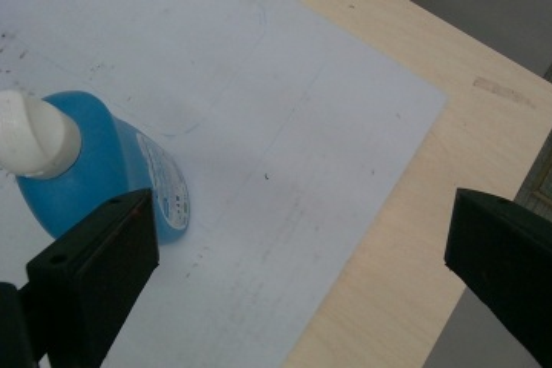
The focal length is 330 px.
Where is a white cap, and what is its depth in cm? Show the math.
Position in the image: (34, 134)
Edges: (16, 174), (42, 102)
Apparent size = sqrt((42 - 16)^2 + (174 - 102)^2) = 77 px
Real size ≈ 3.2 cm
Distance = focal length * real size / apparent size = 330 * 3.2 / 77 = 13.7 cm
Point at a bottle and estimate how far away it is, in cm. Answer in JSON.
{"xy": [78, 157], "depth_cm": 16.0}
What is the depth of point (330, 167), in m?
0.334
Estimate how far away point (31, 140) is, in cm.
13.2
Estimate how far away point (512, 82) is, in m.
0.359
